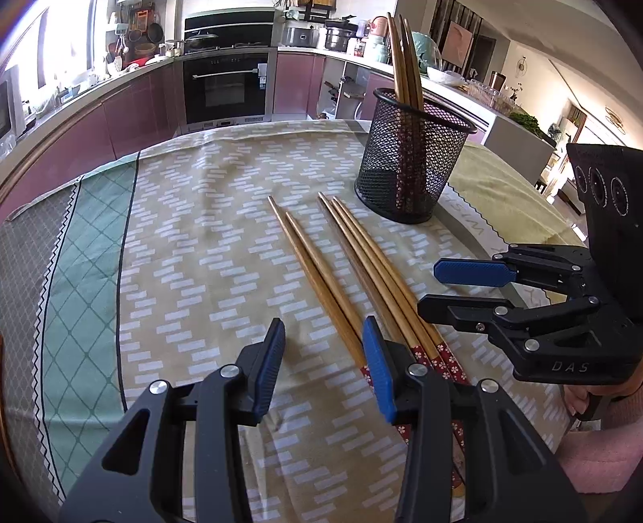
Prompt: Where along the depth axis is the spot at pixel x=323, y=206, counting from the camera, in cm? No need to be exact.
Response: About 20 centimetres from the camera.

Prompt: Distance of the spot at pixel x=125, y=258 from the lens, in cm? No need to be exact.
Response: I'd say 14 centimetres.

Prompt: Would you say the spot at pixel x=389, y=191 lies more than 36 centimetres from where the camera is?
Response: no

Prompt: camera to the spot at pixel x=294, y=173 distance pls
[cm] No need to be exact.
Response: Close to 23 centimetres.

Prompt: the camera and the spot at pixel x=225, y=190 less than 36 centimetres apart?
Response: yes

